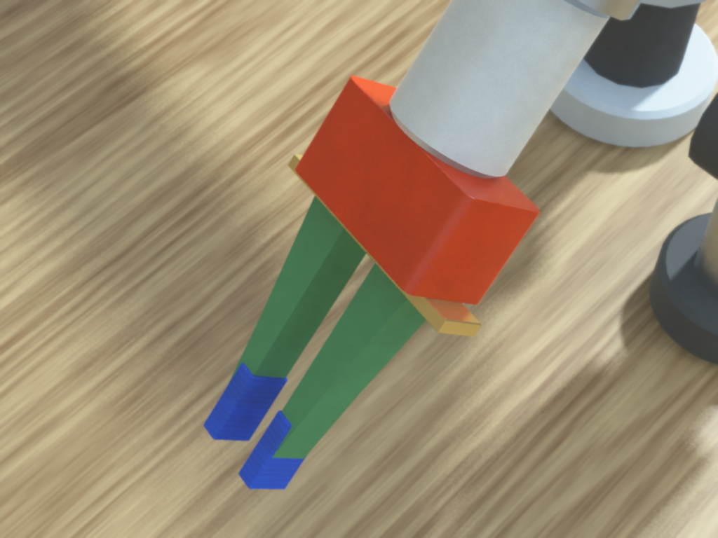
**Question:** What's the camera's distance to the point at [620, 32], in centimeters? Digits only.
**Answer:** 105.8

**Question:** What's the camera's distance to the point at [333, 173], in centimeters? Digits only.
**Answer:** 57.9

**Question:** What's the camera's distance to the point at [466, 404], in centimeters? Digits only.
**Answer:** 96.2

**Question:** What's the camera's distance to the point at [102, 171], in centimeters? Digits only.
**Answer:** 105.6

